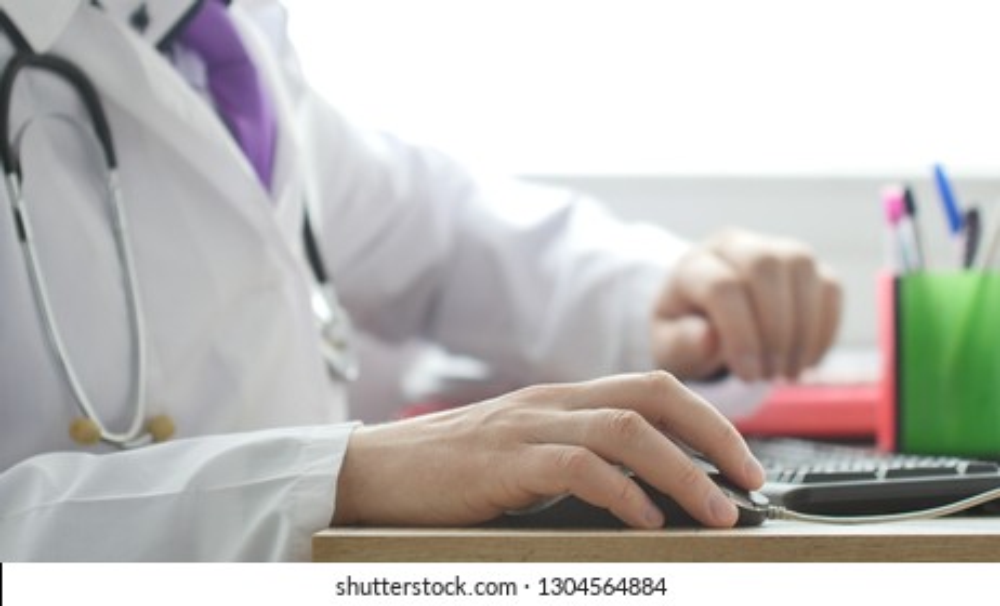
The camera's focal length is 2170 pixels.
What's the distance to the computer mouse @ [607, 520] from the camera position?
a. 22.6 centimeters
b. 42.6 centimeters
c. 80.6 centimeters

c.

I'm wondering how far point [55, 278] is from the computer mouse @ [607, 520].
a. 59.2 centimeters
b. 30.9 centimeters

b.

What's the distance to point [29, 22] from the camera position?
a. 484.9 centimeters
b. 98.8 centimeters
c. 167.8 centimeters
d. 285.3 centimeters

b.

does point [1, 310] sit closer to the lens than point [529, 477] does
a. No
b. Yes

a.

